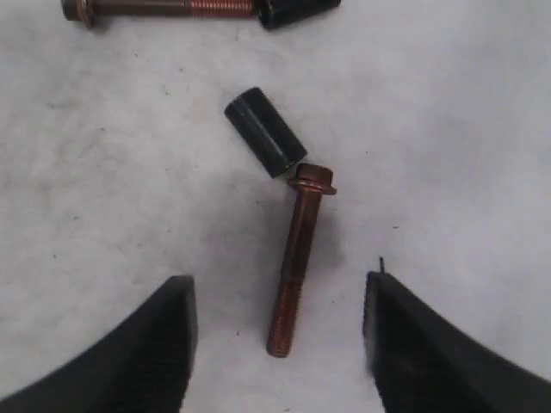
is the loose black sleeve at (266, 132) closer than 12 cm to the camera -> no
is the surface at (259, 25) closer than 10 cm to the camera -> no
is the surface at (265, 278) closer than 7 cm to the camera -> no
